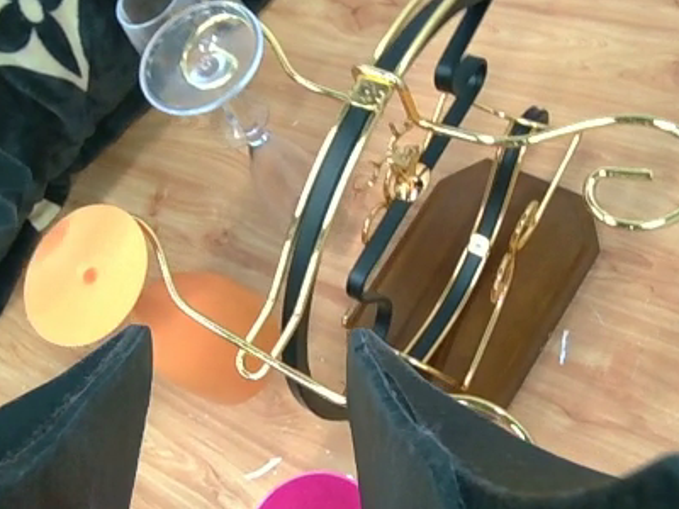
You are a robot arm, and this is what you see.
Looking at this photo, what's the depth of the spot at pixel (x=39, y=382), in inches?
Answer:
24.2
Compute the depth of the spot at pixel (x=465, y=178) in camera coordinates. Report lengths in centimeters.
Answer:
57.0
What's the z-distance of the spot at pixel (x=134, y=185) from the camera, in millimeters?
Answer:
675
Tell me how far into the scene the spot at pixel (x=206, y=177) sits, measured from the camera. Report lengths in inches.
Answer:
25.8
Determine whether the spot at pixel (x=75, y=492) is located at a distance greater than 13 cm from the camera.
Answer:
no
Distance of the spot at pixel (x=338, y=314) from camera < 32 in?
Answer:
yes
